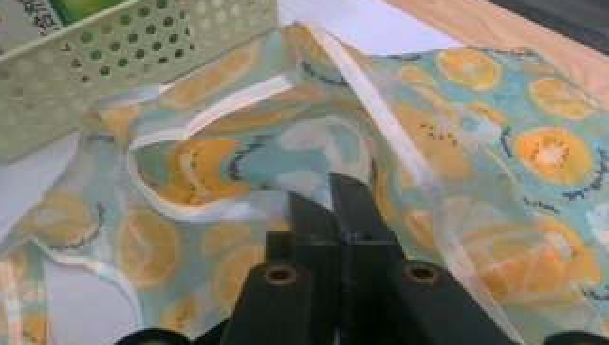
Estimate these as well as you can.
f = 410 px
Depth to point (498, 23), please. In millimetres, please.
408 mm

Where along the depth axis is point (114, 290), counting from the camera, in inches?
9.7 in

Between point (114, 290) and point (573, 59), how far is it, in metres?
0.409 m

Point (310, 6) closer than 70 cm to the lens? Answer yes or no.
Yes

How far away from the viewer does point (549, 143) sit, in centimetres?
29.0 cm

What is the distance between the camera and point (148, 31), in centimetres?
31.4 cm

